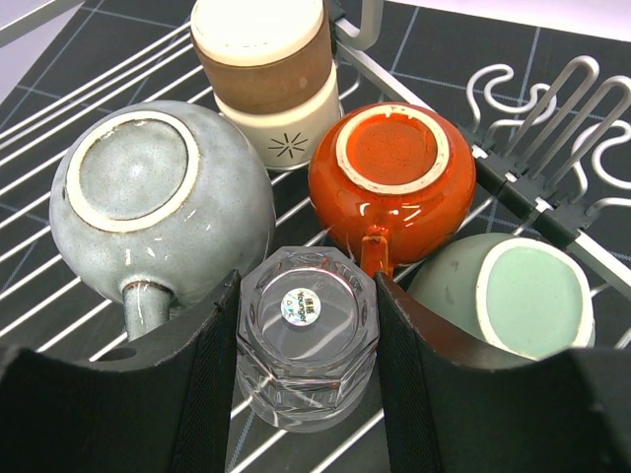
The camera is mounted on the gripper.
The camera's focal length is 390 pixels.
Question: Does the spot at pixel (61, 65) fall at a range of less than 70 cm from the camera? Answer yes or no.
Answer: yes

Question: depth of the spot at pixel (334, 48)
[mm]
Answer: I'd estimate 249 mm.

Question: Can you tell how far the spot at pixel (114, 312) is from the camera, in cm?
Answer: It's roughly 26.3 cm from the lens.

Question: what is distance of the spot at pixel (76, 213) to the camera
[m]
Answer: I'd estimate 0.144 m.

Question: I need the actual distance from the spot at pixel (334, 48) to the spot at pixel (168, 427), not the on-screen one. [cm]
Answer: My estimate is 24.1 cm.

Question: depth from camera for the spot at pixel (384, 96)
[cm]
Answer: 30.9 cm from the camera.

